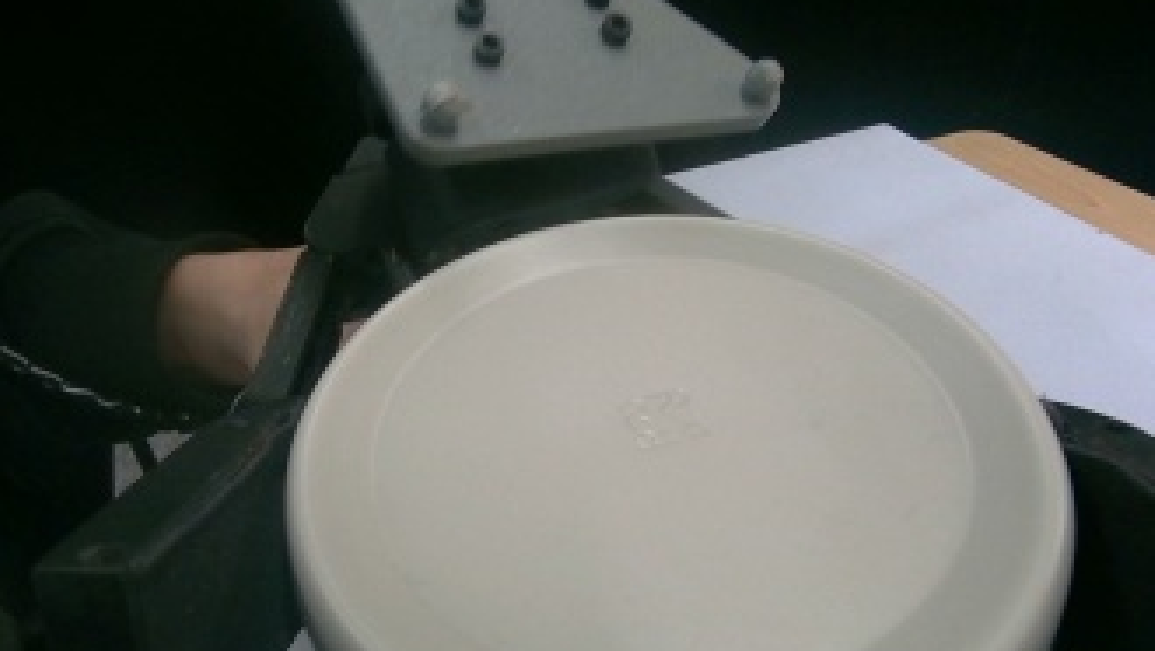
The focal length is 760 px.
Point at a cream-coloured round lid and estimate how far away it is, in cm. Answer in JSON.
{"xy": [680, 495], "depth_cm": 7.5}
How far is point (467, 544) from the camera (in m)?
0.071
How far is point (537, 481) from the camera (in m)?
0.076
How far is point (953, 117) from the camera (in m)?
1.246
